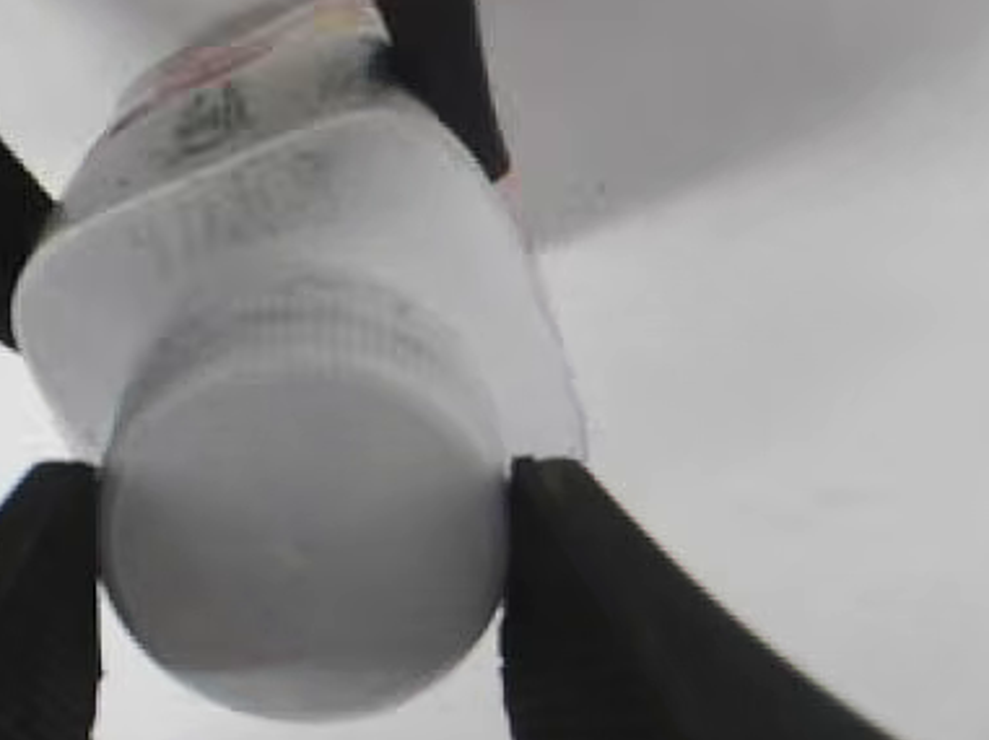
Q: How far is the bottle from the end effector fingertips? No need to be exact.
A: 1 in.
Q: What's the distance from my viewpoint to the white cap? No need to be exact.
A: 4 in.
